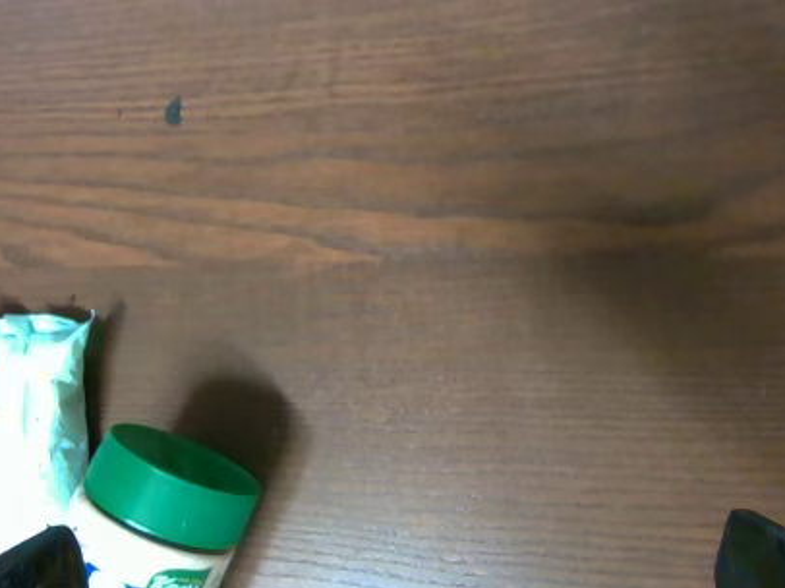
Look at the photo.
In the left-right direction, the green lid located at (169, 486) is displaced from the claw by 8.0 centimetres to the left.
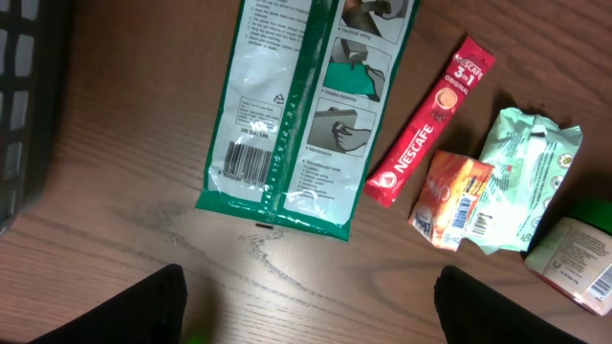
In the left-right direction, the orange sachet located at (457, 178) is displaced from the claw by 11.4 centimetres to the right.
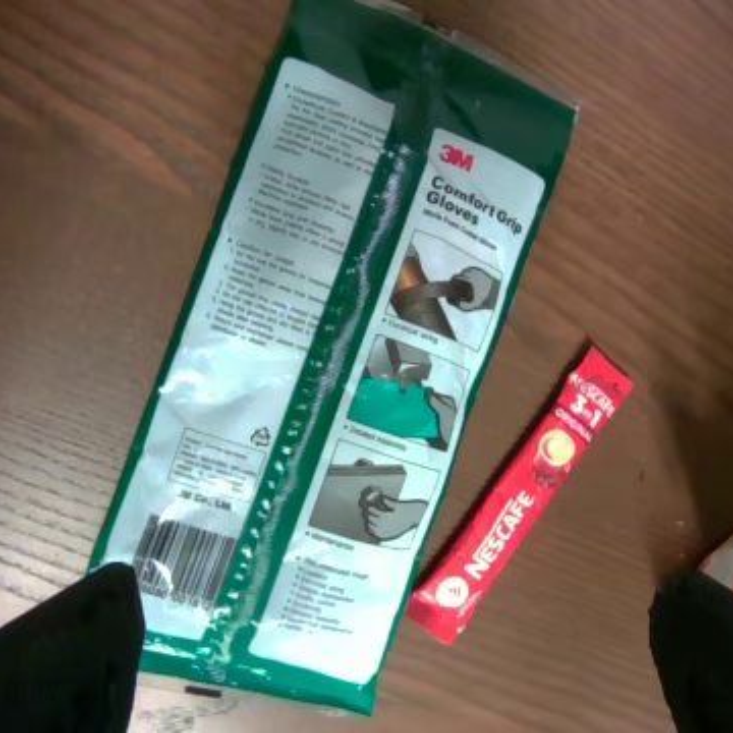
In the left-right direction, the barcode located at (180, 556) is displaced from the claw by 8.6 centimetres to the left.
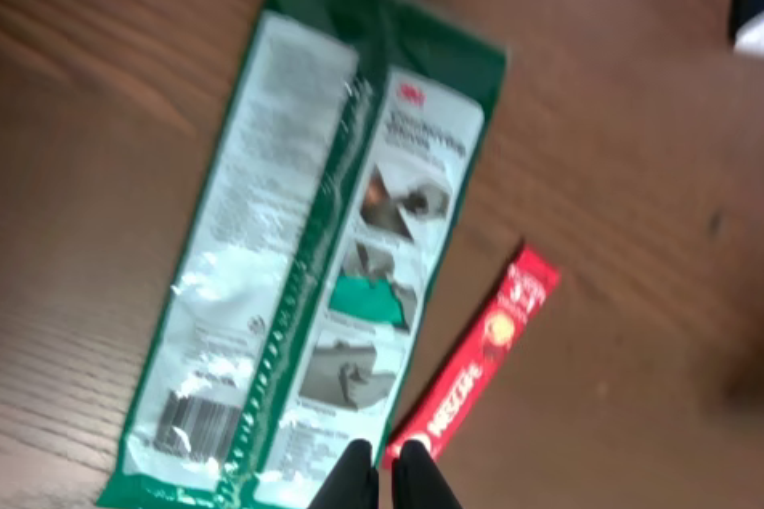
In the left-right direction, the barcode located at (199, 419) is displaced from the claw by 9.0 centimetres to the left.
